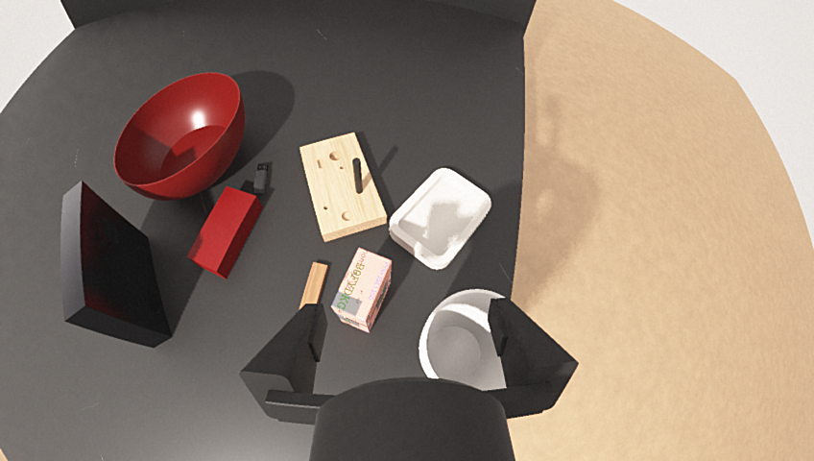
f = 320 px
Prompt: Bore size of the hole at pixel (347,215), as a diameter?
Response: Roughly 1.1 cm.

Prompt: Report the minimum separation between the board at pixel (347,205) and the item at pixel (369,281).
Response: Roughly 4.4 cm.

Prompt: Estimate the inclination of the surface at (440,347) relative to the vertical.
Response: Roughly 90°.

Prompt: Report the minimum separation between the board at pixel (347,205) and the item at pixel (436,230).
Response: Roughly 0.5 cm.

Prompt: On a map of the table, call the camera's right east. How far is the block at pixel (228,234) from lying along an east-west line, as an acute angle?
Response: Roughly 73°.

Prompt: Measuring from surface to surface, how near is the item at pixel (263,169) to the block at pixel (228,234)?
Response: Roughly 0.9 cm.

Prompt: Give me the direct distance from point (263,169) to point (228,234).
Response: Roughly 9.3 cm.

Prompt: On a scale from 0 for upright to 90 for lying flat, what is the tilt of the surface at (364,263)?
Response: Roughly 90°.

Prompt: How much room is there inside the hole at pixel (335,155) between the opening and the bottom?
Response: Roughly 0.8 cm.

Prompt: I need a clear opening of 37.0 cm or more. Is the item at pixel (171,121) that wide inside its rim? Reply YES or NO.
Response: NO.

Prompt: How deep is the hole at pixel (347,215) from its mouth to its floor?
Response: Roughly 0.4 cm.

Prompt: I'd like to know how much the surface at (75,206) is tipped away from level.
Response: Roughly 1°.

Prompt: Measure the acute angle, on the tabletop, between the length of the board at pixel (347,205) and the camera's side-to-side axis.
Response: Roughly 69°.

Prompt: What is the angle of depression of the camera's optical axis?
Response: Roughly 64°.

